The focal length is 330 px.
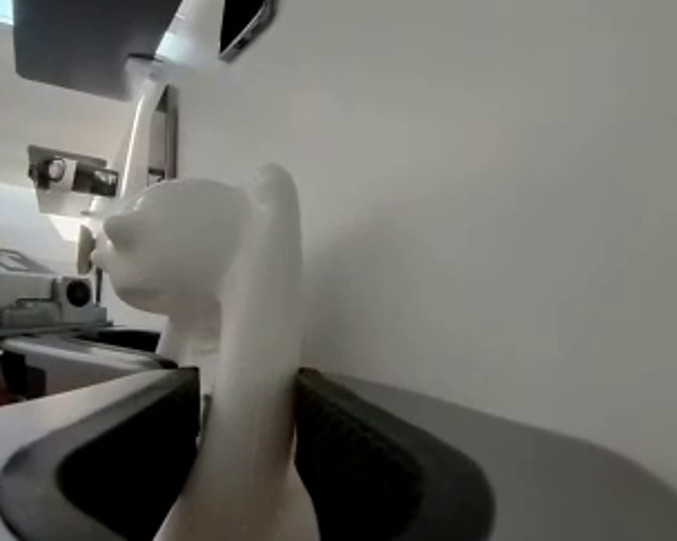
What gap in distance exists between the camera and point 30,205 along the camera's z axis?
1.241 m

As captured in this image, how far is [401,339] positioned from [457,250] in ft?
0.121

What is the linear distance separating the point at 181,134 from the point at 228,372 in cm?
30.4

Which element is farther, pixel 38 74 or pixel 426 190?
pixel 38 74

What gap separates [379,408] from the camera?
8.6cm

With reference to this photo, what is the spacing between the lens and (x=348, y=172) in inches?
5.59

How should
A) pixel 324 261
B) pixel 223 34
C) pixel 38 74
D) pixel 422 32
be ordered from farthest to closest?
pixel 38 74 > pixel 223 34 > pixel 324 261 > pixel 422 32

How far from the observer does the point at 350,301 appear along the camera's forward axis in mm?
141

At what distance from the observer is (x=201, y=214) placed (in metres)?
0.101

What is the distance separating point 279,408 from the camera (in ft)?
0.343

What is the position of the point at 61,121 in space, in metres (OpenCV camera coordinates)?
(-0.875, -0.456, 0.766)

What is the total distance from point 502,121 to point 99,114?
3.646 feet

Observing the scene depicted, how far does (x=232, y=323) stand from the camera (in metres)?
0.102

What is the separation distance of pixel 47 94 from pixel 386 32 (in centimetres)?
105.3

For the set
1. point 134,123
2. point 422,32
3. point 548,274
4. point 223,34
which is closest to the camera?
point 548,274

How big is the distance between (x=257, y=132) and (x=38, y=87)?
0.947m

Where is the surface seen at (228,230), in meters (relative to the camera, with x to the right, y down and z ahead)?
(-0.035, -0.012, 0.103)

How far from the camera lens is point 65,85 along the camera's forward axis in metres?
0.421

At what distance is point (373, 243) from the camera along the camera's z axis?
134mm

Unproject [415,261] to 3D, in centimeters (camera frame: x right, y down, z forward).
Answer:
(2.7, -0.3, 12.0)

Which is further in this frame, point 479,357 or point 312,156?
point 312,156

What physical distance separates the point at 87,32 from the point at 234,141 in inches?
15.58

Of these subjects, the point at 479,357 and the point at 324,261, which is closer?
the point at 479,357
